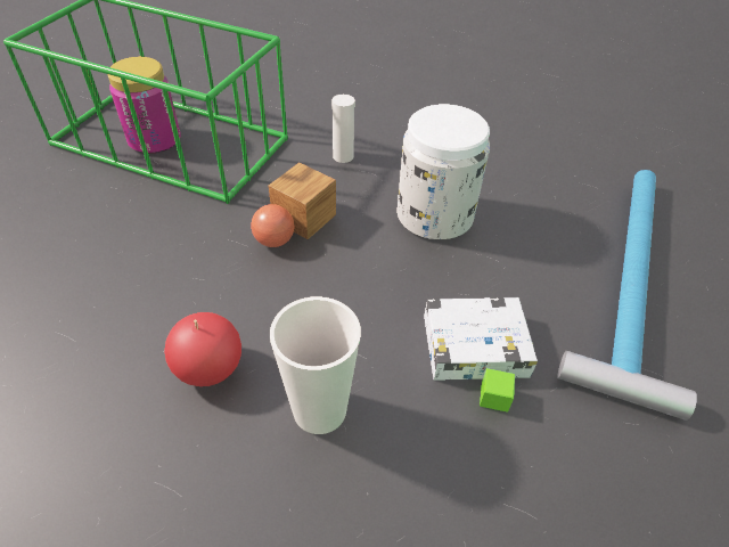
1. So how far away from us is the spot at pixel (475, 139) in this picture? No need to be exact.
22 inches
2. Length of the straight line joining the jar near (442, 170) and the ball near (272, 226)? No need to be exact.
7 inches
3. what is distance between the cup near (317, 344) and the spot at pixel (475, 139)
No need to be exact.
10 inches
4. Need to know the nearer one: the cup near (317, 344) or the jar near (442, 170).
the cup
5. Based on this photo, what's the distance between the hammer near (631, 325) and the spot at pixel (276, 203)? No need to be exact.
15 inches
